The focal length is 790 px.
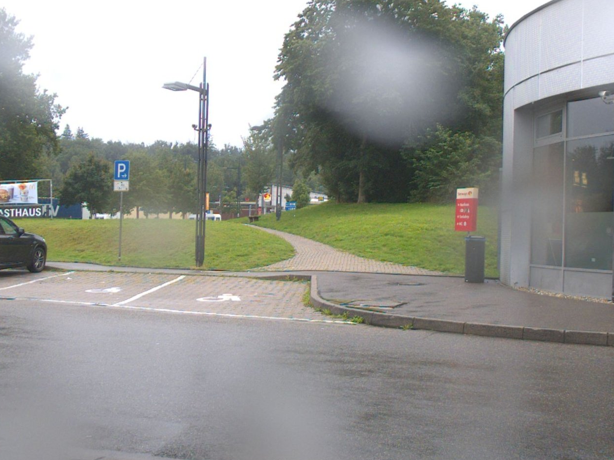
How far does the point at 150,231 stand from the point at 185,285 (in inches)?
447

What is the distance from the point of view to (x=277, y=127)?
147 feet

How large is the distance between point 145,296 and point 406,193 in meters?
35.2

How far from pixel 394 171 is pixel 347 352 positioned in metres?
41.0

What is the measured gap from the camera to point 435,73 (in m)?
41.2

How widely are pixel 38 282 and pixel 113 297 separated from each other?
4.19m

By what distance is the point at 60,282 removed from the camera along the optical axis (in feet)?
63.5

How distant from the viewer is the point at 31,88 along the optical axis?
54.2 meters

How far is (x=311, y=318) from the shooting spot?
12617 mm

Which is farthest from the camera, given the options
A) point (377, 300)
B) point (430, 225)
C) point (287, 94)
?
point (287, 94)

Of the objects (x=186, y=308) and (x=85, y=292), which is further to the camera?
(x=85, y=292)

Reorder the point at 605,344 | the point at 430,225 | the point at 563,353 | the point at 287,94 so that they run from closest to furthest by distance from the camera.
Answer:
1. the point at 563,353
2. the point at 605,344
3. the point at 430,225
4. the point at 287,94

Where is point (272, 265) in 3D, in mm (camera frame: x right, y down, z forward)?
(-1002, 979, 23013)

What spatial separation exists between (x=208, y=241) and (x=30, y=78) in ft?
112

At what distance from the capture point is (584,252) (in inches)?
605

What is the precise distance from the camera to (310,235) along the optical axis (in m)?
34.7

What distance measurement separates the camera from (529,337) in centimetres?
1045

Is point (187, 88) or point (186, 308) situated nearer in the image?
point (186, 308)

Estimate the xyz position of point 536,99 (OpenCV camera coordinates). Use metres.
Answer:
(4.60, -2.51, 16.09)

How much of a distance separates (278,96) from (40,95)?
67.0 feet

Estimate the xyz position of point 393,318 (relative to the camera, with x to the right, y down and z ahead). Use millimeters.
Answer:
(1255, 1229, 11656)

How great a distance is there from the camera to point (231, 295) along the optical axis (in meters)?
16.0

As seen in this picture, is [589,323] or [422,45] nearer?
[589,323]
